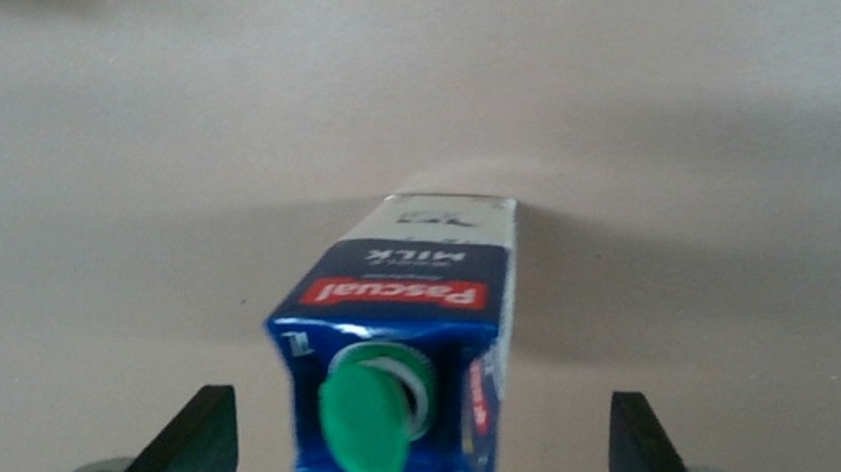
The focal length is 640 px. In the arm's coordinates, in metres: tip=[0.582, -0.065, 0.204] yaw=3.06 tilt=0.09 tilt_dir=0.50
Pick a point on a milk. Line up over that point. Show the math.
Milk: at (402, 384)
Where the gripper would land: (430, 402)
Gap right in the image ~ -0.007 m
Gap up in the image ~ 0.005 m
Image right, in the arm's axes = (cos(yaw), sin(yaw)) = (cos(3.06), sin(3.06)) = (-0.997, 0.082)
Image up, in the arm's axes = (-sin(yaw), cos(yaw)) = (-0.082, -0.997)
Move = gap right * image right + gap up * image up = -0.007 * (-0.997, 0.082) + 0.005 * (-0.082, -0.997) = (0.007, -0.006) m
Goal = tip + move = (0.582, -0.065) + (0.007, -0.006) = (0.589, -0.071) m
Length of the move = sqrt(0.007**2 + (-0.006)**2) = 0.009 m
Lined up already (within 0.02 m)? 0.009 < 0.02, so yes
